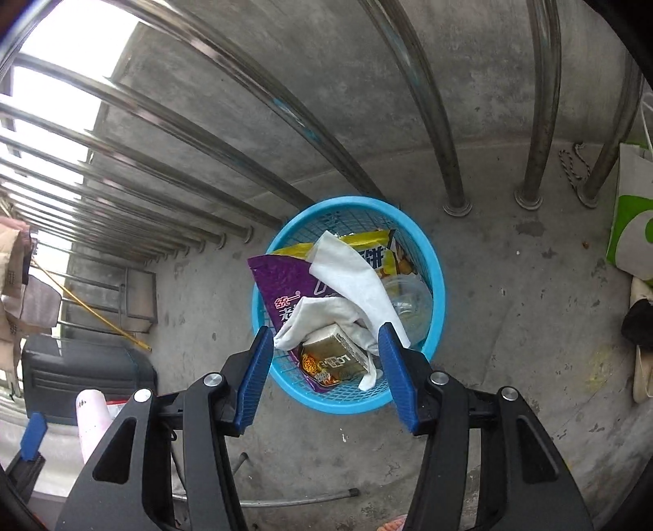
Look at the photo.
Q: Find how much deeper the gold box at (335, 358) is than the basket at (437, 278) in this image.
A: 8.9cm
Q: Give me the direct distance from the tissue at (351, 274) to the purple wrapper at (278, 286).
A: 8.8cm
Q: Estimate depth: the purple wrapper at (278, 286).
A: 28.9cm
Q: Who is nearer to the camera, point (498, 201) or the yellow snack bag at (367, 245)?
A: the yellow snack bag at (367, 245)
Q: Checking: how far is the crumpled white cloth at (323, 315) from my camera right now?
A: 28.4cm
